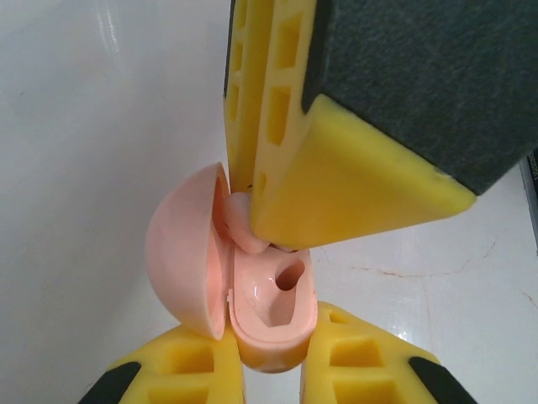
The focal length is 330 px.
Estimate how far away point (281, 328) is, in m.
0.07
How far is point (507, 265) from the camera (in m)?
0.26
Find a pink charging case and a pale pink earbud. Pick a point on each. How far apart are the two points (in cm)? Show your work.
Pink charging case: pixel (203, 275), depth ≈ 6.3 cm
Pale pink earbud: pixel (238, 202), depth ≈ 8.0 cm
Offset in the image plane ≈ 1.5 cm
Depth offset = 8.0 - 6.3 = 1.7 cm
Straight-line distance = sqrt(offset in the image plane^2 + depth offset^2) = sqrt(1.5^2 + 1.7^2) = 2.3 cm
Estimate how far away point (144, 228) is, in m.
0.23
